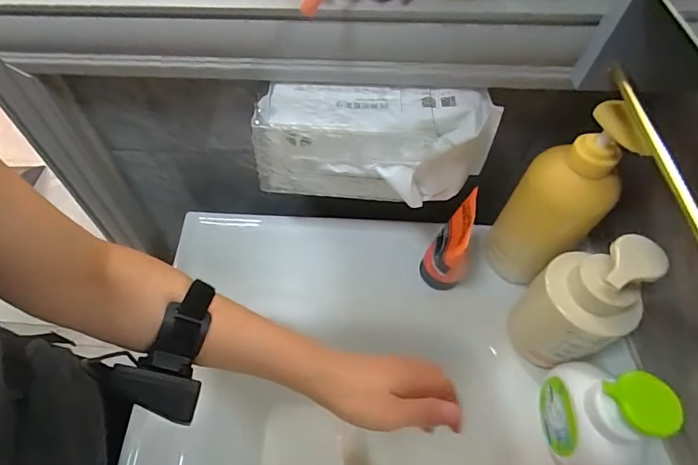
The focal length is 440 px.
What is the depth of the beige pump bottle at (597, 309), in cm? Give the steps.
Edge pixels: (509, 341), (666, 255)
Actual size ≈ 15.7 cm
Size in the image = √((666 - 509)² + (341 - 255)²) = 179 px
Depth = focal length × actual size / size in the image = 440 × 15.7 / 179 = 38.6 cm
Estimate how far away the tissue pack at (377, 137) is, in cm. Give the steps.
Edge pixels: (251, 139), (491, 147)
Actual size ≈ 24.6 cm
Size in the image = √((491 - 251)² + (147 - 139)²) = 240 px
Depth = focal length × actual size / size in the image = 440 × 24.6 / 240 = 45.1 cm
